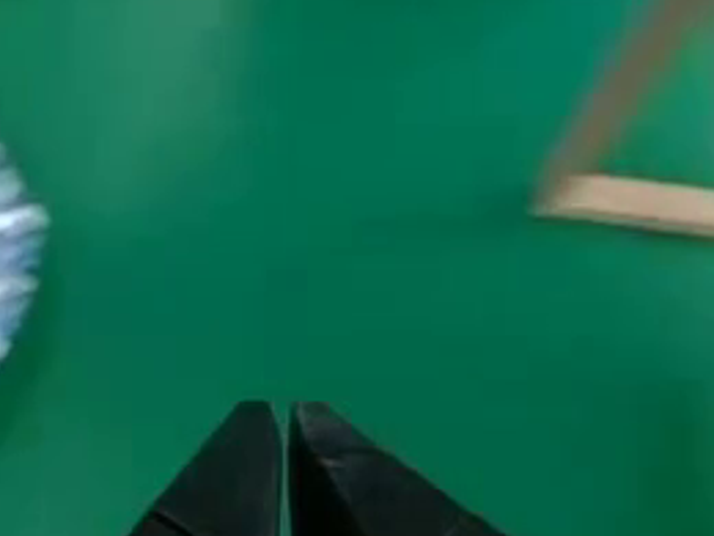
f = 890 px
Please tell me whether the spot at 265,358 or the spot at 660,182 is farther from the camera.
the spot at 660,182
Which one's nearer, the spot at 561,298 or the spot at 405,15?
the spot at 561,298
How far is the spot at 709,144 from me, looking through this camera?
463 mm
